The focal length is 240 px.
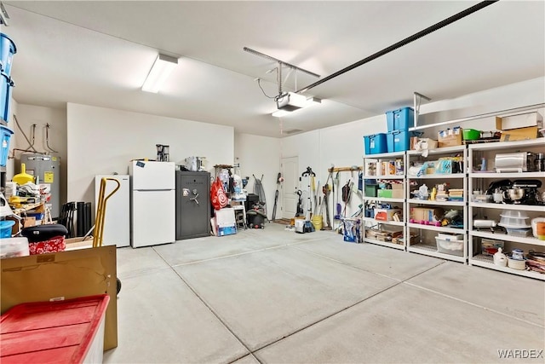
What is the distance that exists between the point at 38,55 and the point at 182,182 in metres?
3.09

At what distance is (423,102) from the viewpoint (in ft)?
15.6

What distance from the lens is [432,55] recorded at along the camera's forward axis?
3006mm

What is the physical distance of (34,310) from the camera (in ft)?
4.67

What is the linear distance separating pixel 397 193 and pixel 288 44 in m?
3.56

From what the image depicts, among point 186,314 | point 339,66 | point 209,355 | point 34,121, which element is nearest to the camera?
point 209,355

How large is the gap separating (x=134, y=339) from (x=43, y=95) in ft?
15.5

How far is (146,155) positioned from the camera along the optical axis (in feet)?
18.6

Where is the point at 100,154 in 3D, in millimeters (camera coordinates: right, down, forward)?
(-3691, -586, 5160)

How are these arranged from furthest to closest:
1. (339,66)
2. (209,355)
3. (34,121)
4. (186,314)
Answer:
1. (34,121)
2. (339,66)
3. (186,314)
4. (209,355)

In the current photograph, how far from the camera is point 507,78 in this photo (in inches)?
143

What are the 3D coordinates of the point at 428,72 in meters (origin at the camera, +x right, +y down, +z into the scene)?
(2.26, -1.58, 3.47)

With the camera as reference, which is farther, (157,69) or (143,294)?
(157,69)

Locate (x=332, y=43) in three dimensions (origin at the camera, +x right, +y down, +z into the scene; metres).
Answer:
(0.68, -1.57, 2.73)

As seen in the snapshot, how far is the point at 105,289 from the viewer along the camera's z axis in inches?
70.1

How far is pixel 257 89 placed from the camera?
4.09m

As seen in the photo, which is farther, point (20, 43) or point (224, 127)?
point (224, 127)

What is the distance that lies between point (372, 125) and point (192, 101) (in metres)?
4.22

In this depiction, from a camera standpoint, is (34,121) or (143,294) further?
(34,121)

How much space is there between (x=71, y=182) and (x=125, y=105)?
189 cm

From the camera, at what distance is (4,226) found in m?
1.80

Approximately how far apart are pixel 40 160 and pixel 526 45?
7727mm

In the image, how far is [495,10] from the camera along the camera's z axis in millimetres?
2225
